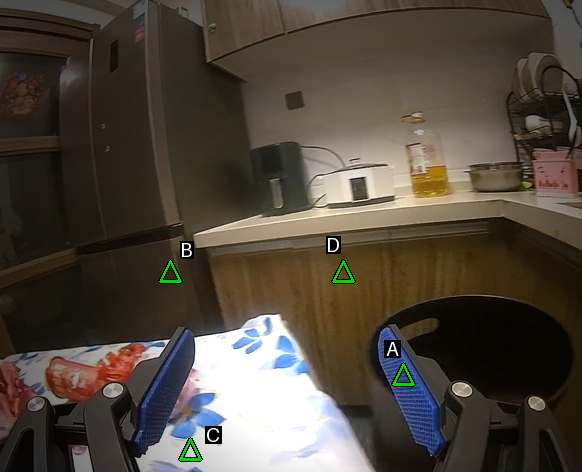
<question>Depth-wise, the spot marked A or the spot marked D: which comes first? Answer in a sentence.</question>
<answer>In this photo, of the spot marked A and the spot marked D, the one closer to the camera is the spot marked A.</answer>
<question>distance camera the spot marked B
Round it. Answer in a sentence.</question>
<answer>The camera is separated from the spot marked B by 35 in.</answer>
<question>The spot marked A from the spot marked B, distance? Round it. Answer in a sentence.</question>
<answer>Measured point to point, the spot marked A and the spot marked B are 36 in apart.</answer>
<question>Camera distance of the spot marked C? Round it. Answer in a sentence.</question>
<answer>The spot marked C is at a depth of 9 in.</answer>
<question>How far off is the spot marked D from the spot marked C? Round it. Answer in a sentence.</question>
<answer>From the spot marked C to the spot marked D it is 27 in.</answer>
